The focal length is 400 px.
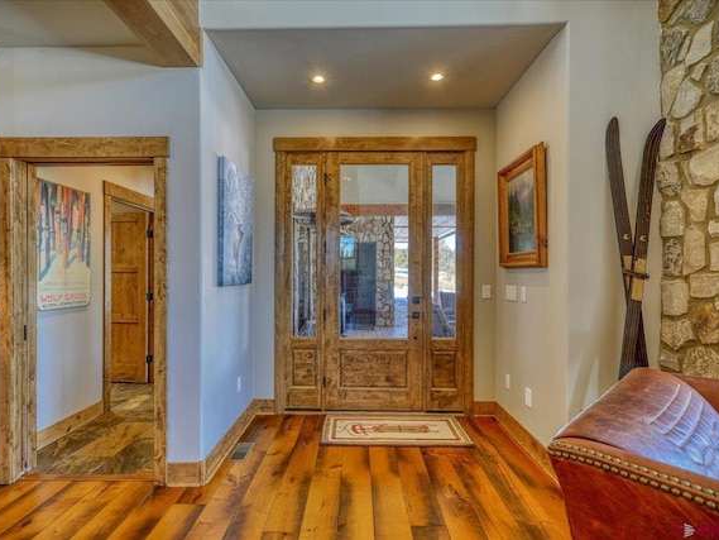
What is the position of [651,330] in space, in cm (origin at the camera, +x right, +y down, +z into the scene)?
(178, 37, 249)

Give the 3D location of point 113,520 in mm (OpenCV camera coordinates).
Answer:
(-1313, 1330, 2079)

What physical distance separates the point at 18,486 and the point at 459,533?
2.65 m

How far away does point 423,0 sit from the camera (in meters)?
2.47

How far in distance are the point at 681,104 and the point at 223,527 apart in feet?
11.3

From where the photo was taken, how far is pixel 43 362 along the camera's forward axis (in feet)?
9.67

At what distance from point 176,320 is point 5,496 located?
142 centimetres

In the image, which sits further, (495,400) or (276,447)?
(495,400)

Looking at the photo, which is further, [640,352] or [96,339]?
[96,339]

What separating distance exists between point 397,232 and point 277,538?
2.58 m

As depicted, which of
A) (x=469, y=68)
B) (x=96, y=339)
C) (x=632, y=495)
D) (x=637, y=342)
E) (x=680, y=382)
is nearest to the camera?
(x=632, y=495)

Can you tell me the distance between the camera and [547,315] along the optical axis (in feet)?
8.91

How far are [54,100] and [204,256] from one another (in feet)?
4.55

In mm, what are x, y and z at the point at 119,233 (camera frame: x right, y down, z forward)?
(-2902, -443, 4720)

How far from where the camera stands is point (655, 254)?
248 cm

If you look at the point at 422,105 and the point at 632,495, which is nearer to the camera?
the point at 632,495

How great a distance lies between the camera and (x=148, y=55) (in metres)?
2.46

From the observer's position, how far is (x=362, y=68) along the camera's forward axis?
9.78 ft

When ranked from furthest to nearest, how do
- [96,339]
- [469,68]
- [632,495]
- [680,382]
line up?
[96,339]
[469,68]
[680,382]
[632,495]

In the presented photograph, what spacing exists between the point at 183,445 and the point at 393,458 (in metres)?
1.41

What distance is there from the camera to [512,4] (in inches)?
97.1

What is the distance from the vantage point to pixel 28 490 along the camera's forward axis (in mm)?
2372

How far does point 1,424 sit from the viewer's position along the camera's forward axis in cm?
246
